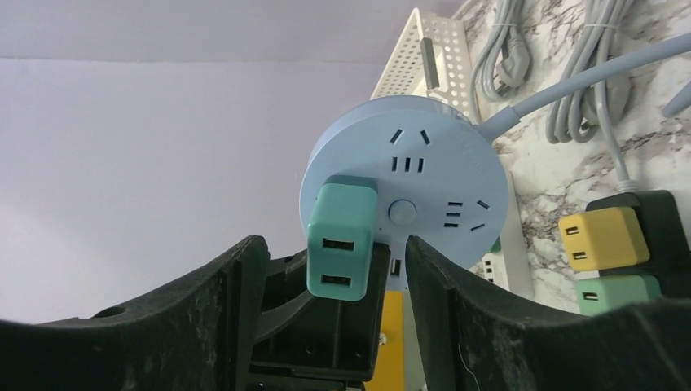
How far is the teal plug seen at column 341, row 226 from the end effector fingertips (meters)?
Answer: 0.010
